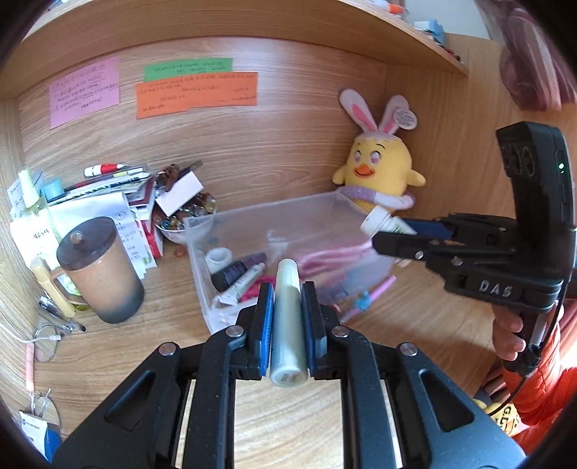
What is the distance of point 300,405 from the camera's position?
0.168 m

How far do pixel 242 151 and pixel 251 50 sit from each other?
7.61 inches

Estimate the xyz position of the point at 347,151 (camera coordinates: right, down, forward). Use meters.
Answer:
(0.141, -0.195, 0.491)

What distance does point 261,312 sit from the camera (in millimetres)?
93

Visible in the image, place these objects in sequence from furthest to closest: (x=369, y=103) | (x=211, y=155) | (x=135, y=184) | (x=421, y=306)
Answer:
(x=369, y=103) > (x=211, y=155) > (x=421, y=306) > (x=135, y=184)

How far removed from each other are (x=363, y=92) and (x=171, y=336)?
57.5 cm

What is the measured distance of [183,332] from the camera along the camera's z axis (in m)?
0.223

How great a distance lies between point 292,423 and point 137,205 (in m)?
0.305

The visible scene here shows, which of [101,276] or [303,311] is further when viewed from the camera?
[101,276]

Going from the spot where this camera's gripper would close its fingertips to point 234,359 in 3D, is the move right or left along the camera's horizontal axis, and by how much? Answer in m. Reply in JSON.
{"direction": "left", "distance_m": 0.019}

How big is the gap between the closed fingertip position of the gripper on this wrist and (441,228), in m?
0.134

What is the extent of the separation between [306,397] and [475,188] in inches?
17.22

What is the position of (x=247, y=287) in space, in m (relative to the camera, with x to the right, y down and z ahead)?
(-0.049, 0.064, 0.258)

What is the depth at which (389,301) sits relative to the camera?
28.0cm

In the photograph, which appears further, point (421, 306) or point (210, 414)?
point (421, 306)

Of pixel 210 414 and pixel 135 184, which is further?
pixel 135 184

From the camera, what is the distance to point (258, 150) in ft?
1.306

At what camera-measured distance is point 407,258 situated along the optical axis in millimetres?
138

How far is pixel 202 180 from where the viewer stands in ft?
1.240

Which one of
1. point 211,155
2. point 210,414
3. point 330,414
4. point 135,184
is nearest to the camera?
point 210,414

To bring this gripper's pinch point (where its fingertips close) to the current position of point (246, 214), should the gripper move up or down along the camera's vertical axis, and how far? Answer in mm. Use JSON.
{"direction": "up", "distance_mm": 63}

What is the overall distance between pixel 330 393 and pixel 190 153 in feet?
1.318

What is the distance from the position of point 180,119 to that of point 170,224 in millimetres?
175

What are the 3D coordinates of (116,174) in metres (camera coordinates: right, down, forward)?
(-0.258, -0.089, 0.250)

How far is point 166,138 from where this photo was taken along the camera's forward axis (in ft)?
1.003

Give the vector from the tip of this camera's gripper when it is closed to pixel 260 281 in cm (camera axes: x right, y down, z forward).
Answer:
(-3.6, 2.5, 14.5)

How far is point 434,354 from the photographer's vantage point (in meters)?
0.205
